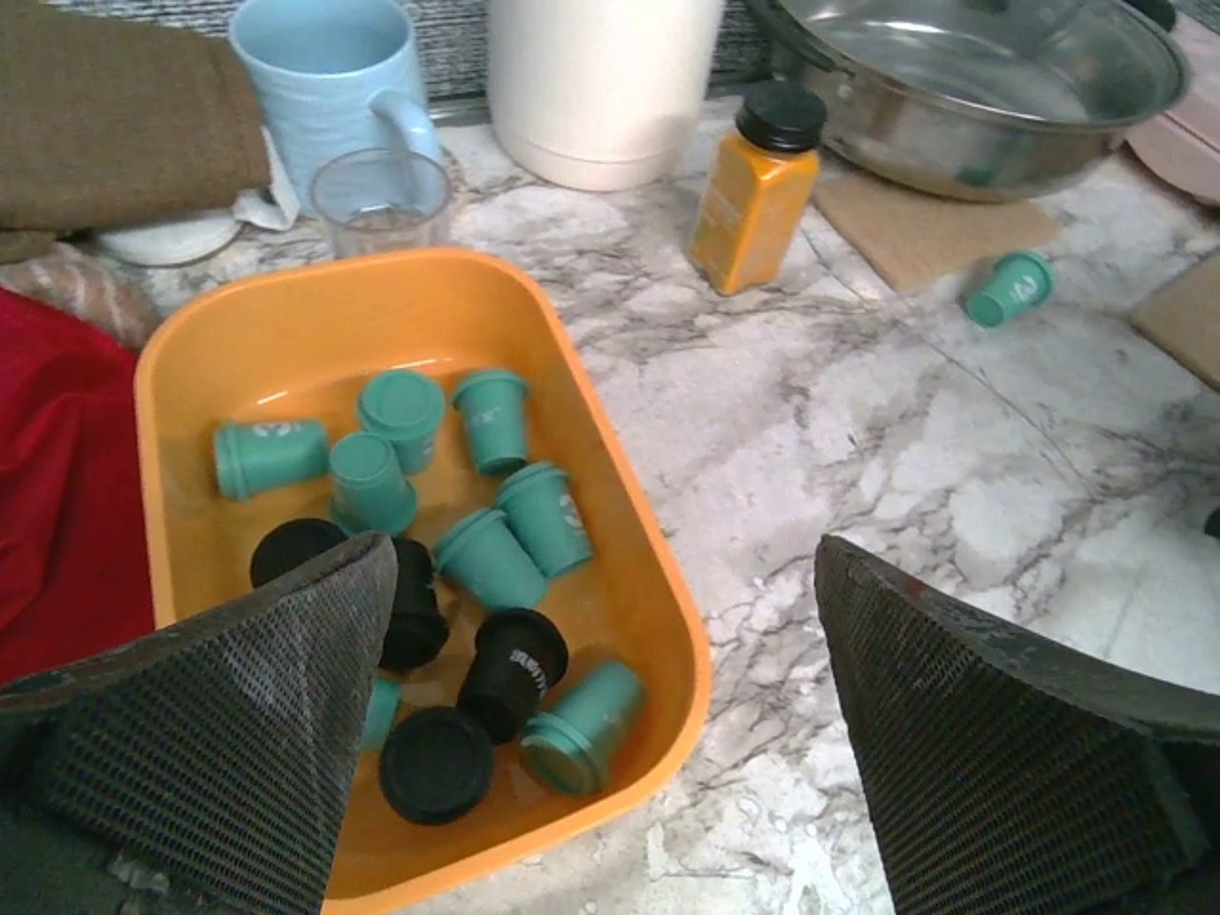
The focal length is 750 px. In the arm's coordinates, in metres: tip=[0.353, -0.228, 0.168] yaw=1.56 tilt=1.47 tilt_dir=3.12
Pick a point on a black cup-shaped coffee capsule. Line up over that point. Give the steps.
Black cup-shaped coffee capsule: at (519, 662)
Going straight down, the gripper lands at: (541, 722)
Offset right in the picture ≈ -0.008 m
Offset up in the picture ≈ 0.019 m
Picture right, in the arm's axes = (cos(yaw), sin(yaw)) = (cos(1.56), sin(1.56)) = (0.011, 1.000)
Picture up, in the arm's axes = (-sin(yaw), cos(yaw)) = (-1.000, 0.011)
Move = offset right × picture right + offset up × picture up = -0.008 × (0.011, 1.000) + 0.019 × (-1.000, 0.011) = (-0.019, -0.008) m
New position = tip + move = (0.353, -0.228) + (-0.019, -0.008) = (0.334, -0.236) m
Distance to move = √((-0.019)² + (-0.008)²) = 0.021 m
Lined up before moving (within 0.02 m)? 0.021 ≥ 0.02, so no
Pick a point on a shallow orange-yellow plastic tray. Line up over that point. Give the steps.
Shallow orange-yellow plastic tray: at (273, 347)
Going straight down, the gripper lands at: (541, 722)
Offset right in the picture ≈ -0.127 m
Offset up in the picture ≈ 0.157 m
Picture right, in the arm's axes = (cos(yaw), sin(yaw)) = (cos(1.56), sin(1.56)) = (0.011, 1.000)
Picture up, in the arm's axes = (-sin(yaw), cos(yaw)) = (-1.000, 0.011)
Move = offset right × picture right + offset up × picture up = -0.127 × (0.011, 1.000) + 0.157 × (-1.000, 0.011) = (-0.158, -0.125) m
New position = tip + move = (0.353, -0.228) + (-0.158, -0.125) = (0.195, -0.353) m
Distance to move = √((-0.158)² + (-0.125)²) = 0.201 m
Lined up before moving (within 0.02 m)? 0.201 ≥ 0.02, so no
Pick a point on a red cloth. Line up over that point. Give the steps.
Red cloth: at (73, 563)
Going straight down, the gripper lands at: (541, 722)
Offset right in the picture ≈ -0.187 m
Offset up in the picture ≈ 0.061 m
Picture right, in the arm's axes = (cos(yaw), sin(yaw)) = (cos(1.56), sin(1.56)) = (0.011, 1.000)
Picture up, in the arm's axes = (-sin(yaw), cos(yaw)) = (-1.000, 0.011)
Move = offset right × picture right + offset up × picture up = -0.187 × (0.011, 1.000) + 0.061 × (-1.000, 0.011) = (-0.063, -0.186) m
New position = tip + move = (0.353, -0.228) + (-0.063, -0.186) = (0.290, -0.414) m
Distance to move = √((-0.063)² + (-0.186)²) = 0.196 m
Lined up before moving (within 0.02 m)? 0.196 ≥ 0.02, so no
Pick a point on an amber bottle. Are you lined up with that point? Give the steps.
Amber bottle: at (769, 162)
Going straight down, the gripper lands at: (541, 722)
Offset right in the picture ≈ 0.094 m
Offset up in the picture ≈ 0.255 m
Picture right, in the arm's axes = (cos(yaw), sin(yaw)) = (cos(1.56), sin(1.56)) = (0.011, 1.000)
Picture up, in the arm's axes = (-sin(yaw), cos(yaw)) = (-1.000, 0.011)
Move = offset right × picture right + offset up × picture up = 0.094 × (0.011, 1.000) + 0.255 × (-1.000, 0.011) = (-0.254, 0.097) m
New position = tip + move = (0.353, -0.228) + (-0.254, 0.097) = (0.099, -0.131) m
Distance to move = √((-0.254)² + 0.097²) = 0.272 m
Lined up (within 0.02 m)? 0.272 ≥ 0.02, so no
